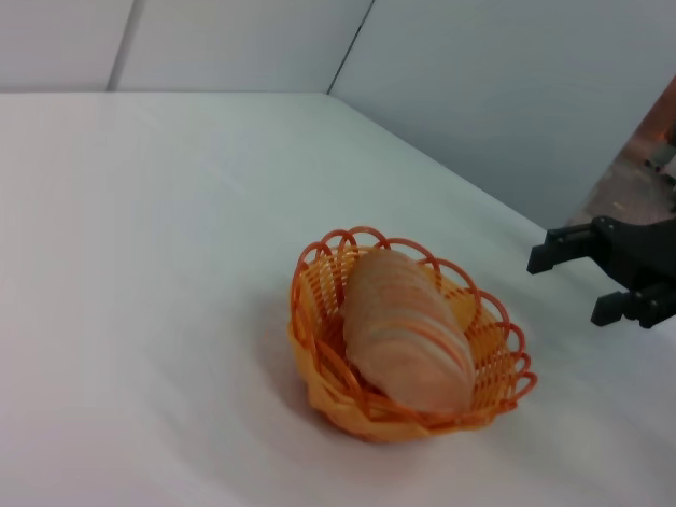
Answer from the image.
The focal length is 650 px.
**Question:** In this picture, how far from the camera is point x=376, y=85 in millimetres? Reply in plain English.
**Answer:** Maybe 860 mm.

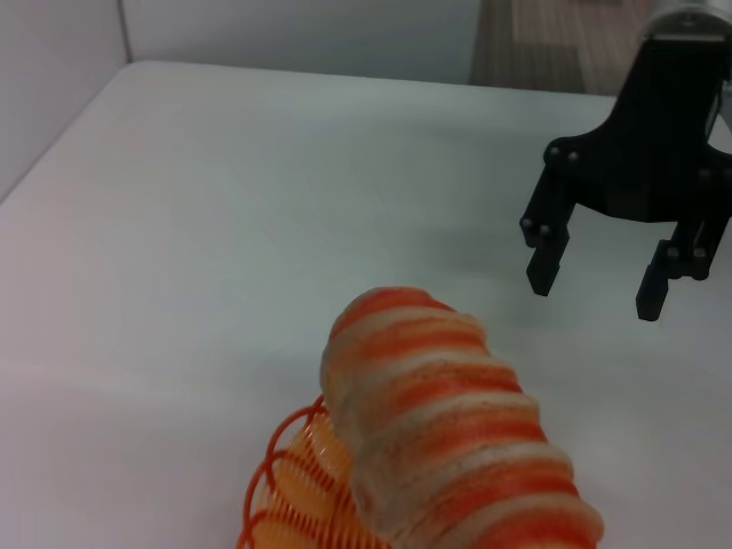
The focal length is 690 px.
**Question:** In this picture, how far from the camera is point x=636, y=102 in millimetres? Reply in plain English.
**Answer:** Maybe 308 mm.

